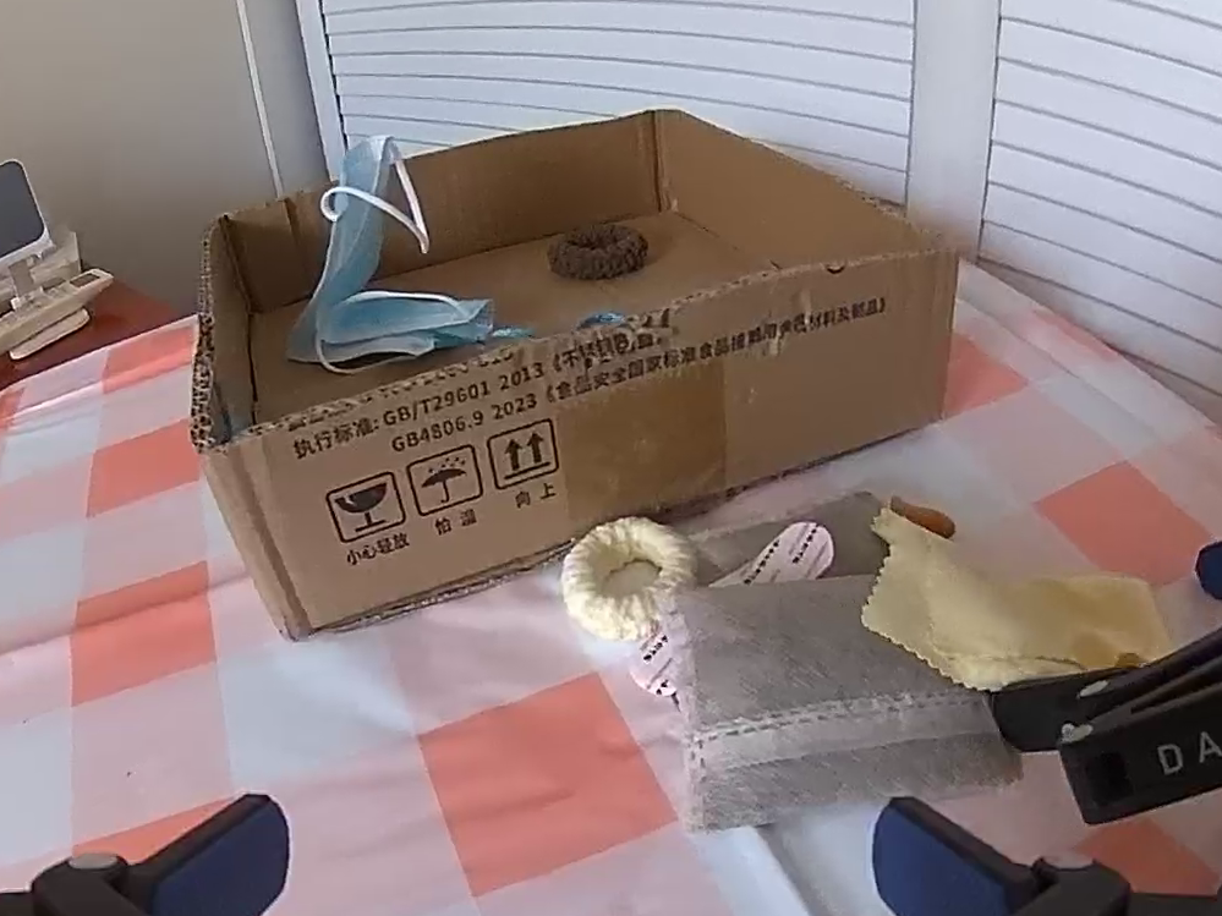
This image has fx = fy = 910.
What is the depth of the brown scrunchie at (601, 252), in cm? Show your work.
Real size ≈ 4.9 cm
Edge pixels: (549, 263), (648, 243)
Size in pixels = √((648 - 549)² + (263 - 243)²) = 101 px
Depth = focal length · real size / size in pixels = 910 · 4.9 / 101 = 44.1 cm
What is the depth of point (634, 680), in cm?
25.5
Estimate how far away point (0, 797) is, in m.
0.241
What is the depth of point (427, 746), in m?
0.249
